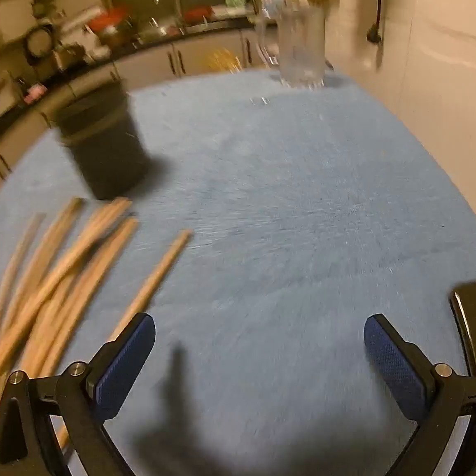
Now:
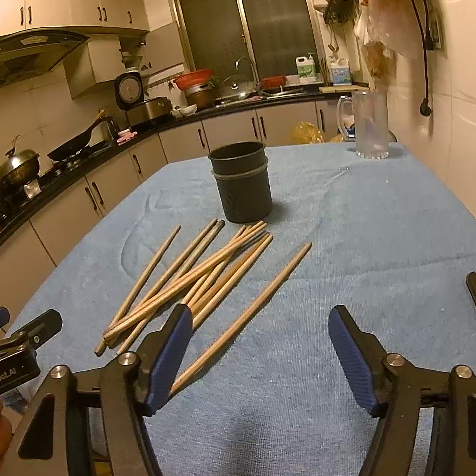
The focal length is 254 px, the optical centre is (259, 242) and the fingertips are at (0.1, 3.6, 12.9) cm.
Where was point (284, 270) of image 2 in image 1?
[143, 288]
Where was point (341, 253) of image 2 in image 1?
[240, 247]
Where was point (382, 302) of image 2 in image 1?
[306, 361]
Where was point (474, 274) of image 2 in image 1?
[462, 288]
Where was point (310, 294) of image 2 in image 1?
[180, 341]
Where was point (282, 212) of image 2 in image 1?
[160, 174]
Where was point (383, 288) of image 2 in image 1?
[310, 326]
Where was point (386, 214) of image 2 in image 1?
[319, 167]
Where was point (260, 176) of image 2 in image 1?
[115, 129]
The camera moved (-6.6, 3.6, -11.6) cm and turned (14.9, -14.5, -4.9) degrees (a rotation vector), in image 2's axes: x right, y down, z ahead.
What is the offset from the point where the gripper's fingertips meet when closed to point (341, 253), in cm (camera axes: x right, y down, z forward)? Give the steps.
In image 1: (240, 247)
Lens distortion: small
Corrected for the turn = (240, 247) rotated by (-14.9, 14.5, 4.9) degrees = (302, 317)
Shift in y = 317 - 253 = 64 px
Pixels from centre = 317 - 242 = 75 px
Depth = (focal length · move down - pixels from centre · move ahead) / shift = (254 · 3.6 - 75 · (-11.6)) / 64 = (914.4 - (-870)) / 64 = 1784.4 / 64 = 27.9 cm
Right of the camera ≈ 9.3 cm
Down from the camera ≈ 1.2 cm
Offset = (right, down, depth) - fingertips = (9.3, 1.2, 27.9) - (0.1, 3.6, 12.9) = (9.2, -2.4, 15.0) cm
If I closed now, would that point be between the fingertips? no
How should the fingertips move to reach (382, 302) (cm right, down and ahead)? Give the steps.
In image 1: (306, 361)
Lens distortion: noticeable, but triangulation still works here
Corrected for the turn = (306, 361) rotated by (-14.9, 14.5, 4.9) degrees = (377, 480)
Shift in y = 480 - 302 = 178 px
Pixels from centre = 480 - 242 = 238 px
Depth = (focal length · move down - pixels from centre · move ahead) / shift = (254 · 3.6 - 238 · (-11.6)) / 178 = (914.4 - (-2760.8)) / 178 = 3675.2 / 178 = 20.6 cm
Right of the camera ≈ 11.1 cm
Down from the camera ≈ 5.4 cm
Offset = (right, down, depth) - fingertips = (11.1, 5.4, 20.6) - (0.1, 3.6, 12.9) = (11.0, 1.8, 7.7) cm
If I closed now, would that point be between the fingertips? no
